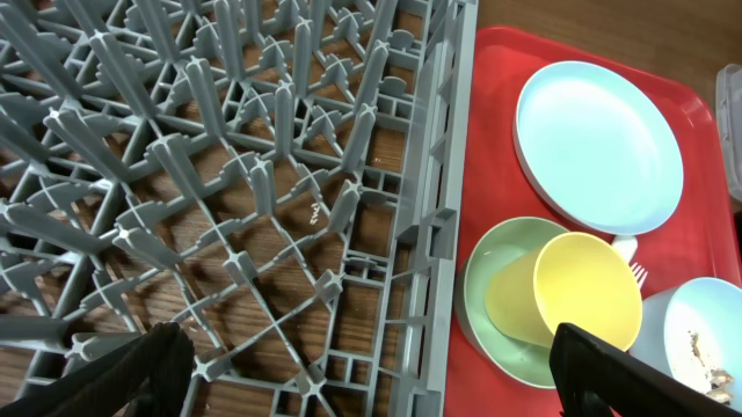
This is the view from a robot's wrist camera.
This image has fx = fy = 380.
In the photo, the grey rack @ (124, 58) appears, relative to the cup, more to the left.
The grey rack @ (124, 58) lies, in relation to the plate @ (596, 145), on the left side of it in the image.
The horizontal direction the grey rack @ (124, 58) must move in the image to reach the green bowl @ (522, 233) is right.
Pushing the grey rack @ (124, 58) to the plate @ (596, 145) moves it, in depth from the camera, farther
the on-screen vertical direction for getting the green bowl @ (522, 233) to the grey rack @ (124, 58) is up
